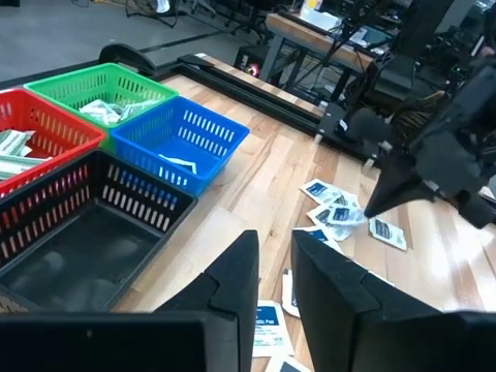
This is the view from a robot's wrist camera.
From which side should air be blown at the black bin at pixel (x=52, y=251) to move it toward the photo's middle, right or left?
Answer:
Left
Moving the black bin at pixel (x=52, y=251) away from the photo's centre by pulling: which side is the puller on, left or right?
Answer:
Left
